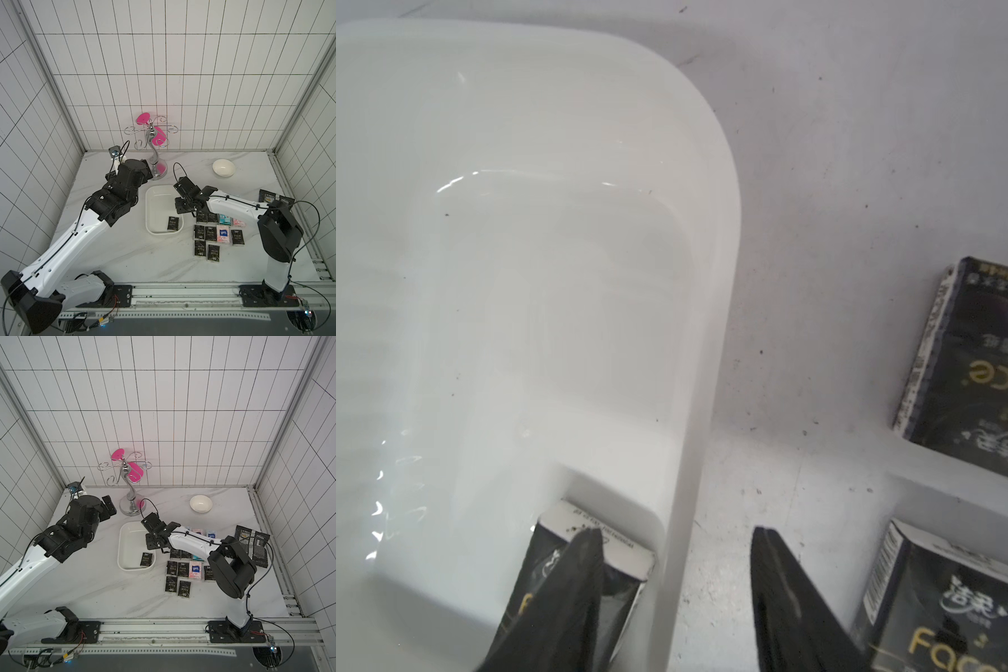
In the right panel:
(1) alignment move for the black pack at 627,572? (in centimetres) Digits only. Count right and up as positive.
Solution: -2.0, -4.8
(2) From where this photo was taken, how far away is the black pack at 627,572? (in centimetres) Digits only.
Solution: 14.0
